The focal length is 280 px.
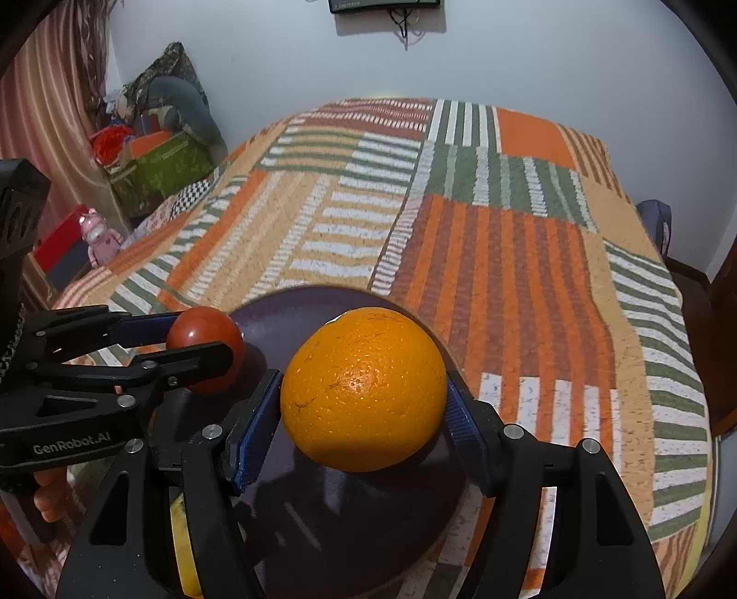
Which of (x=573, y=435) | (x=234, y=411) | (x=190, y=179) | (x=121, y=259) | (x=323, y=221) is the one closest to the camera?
(x=234, y=411)

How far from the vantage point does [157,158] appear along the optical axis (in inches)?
37.37

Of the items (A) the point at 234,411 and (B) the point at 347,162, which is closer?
(A) the point at 234,411

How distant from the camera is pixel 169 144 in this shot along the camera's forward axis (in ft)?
3.24

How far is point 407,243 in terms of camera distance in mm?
234

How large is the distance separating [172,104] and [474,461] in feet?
5.30

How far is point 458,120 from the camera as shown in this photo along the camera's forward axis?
343 mm

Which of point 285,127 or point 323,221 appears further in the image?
point 285,127

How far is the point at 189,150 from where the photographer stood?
1.10m

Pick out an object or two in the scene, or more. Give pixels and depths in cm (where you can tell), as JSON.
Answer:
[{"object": "large orange", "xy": [364, 390], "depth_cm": 8.6}, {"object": "tomato", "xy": [205, 339]}, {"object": "yellow fruit", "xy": [182, 553]}]

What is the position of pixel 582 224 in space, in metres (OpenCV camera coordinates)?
(0.238, -0.087, 0.227)

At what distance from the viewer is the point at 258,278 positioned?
0.24 m

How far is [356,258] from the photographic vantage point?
0.23 m

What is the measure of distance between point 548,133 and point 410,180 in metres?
0.28

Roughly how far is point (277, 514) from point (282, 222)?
9.91 inches

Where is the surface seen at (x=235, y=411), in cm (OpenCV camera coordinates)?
(-4.1, 3.5, 8.3)

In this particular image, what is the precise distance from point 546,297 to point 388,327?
155 millimetres

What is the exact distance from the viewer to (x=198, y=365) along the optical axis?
112 millimetres
